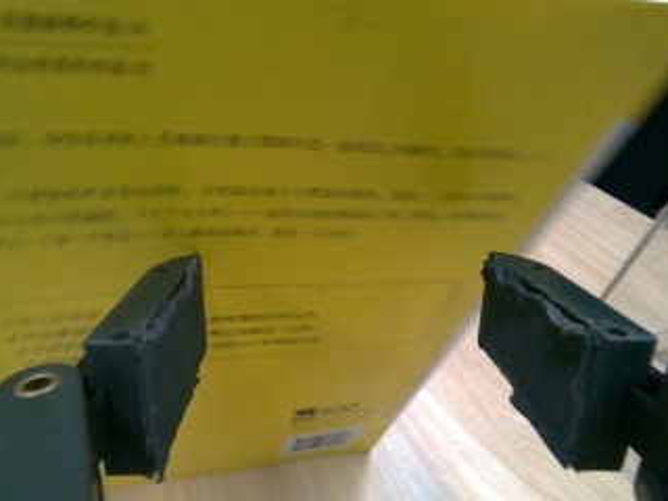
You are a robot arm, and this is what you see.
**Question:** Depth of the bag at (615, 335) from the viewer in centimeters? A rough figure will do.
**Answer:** No bag in view, so I can't say.

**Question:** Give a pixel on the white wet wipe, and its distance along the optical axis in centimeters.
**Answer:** I don't see the white wet wipe anywhere in the frame.

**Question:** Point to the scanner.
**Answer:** I can't find the scanner in this picture.

